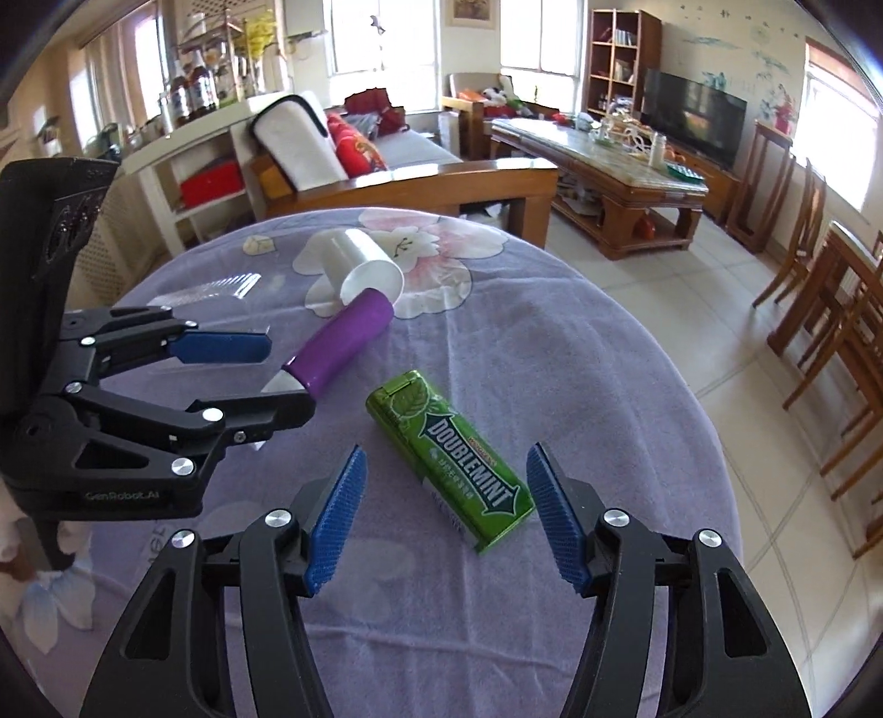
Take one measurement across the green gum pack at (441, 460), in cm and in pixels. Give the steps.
Physical size ≈ 2.8 cm
Opposite edges: (420, 478), (477, 433)
Size in pixels = √((477 - 420)² + (478 - 433)²) = 73 px
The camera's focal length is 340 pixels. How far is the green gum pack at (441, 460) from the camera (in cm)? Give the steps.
Depth = focal length · physical size / size in pixels = 340 · 2.8 / 73 = 13.0 cm
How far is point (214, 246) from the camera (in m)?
0.273
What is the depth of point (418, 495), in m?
0.134
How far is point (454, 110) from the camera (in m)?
2.426
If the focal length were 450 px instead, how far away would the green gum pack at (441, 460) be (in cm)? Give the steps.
Depth = focal length · physical size / size in pixels = 450 · 2.8 / 73 = 17.3 cm
